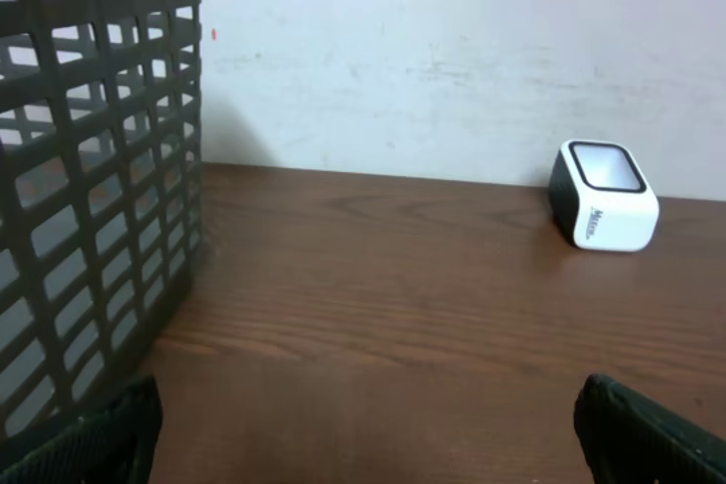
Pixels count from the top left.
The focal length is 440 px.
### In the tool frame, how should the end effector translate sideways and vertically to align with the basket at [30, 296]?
0.136 m to the left, 0.025 m down

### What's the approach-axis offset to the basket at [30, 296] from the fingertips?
approximately 0.077 m

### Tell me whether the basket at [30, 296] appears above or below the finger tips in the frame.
above

